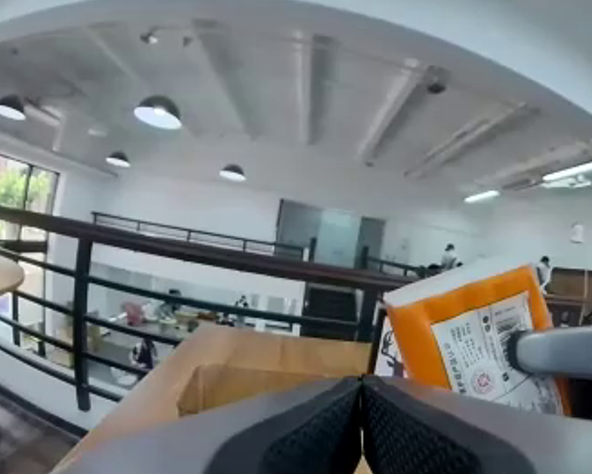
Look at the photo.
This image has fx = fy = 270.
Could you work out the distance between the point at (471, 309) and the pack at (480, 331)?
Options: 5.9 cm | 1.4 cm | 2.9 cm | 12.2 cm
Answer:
1.4 cm
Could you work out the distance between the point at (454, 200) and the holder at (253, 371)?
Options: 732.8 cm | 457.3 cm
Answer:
732.8 cm
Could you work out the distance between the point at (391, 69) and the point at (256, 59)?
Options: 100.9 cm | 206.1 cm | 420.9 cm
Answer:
206.1 cm
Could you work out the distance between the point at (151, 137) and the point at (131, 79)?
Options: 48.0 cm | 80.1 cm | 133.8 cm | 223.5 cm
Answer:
223.5 cm
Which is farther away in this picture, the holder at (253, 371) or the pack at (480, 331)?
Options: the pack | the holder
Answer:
the holder
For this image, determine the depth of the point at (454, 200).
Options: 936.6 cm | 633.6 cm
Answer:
633.6 cm
